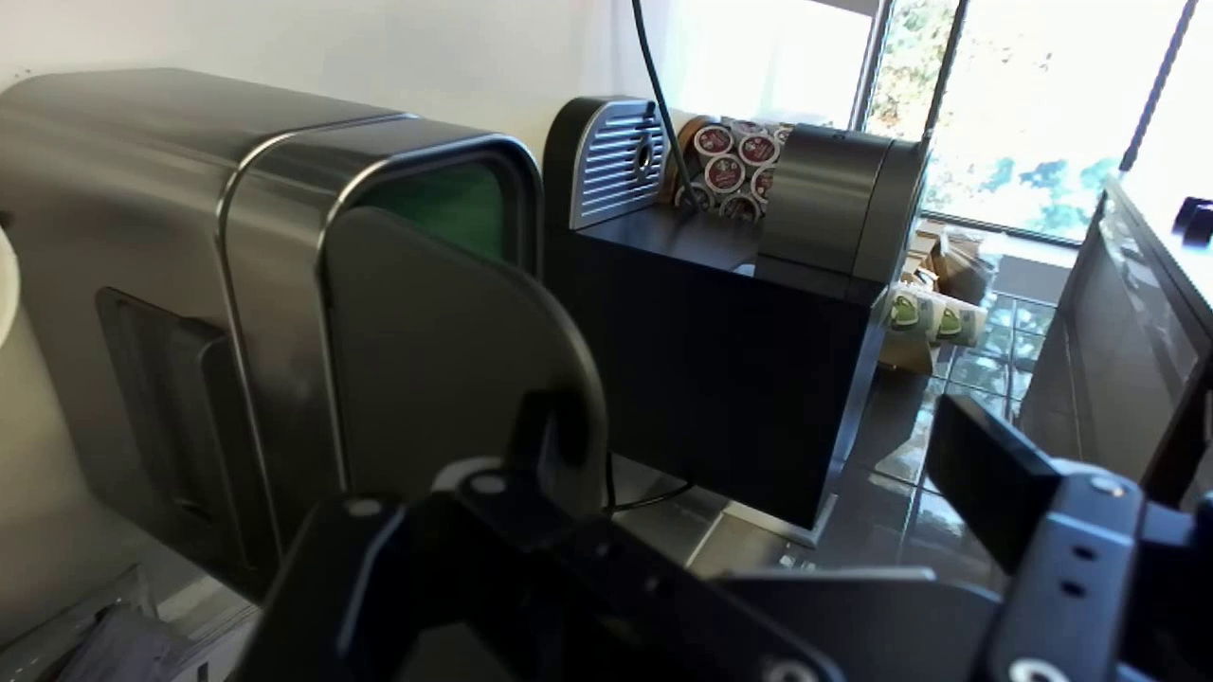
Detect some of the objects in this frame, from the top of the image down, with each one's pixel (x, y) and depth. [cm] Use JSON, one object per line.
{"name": "coffee pod", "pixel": [713, 140], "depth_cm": 87.0}
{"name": "coffee pod", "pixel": [758, 151], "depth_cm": 84.2}
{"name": "coffee pod", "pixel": [725, 173], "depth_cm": 84.8}
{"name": "coffee pod", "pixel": [761, 182], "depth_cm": 82.9}
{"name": "coffee pod", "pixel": [741, 206], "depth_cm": 84.2}
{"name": "black coffee machine", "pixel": [735, 360], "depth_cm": 64.8}

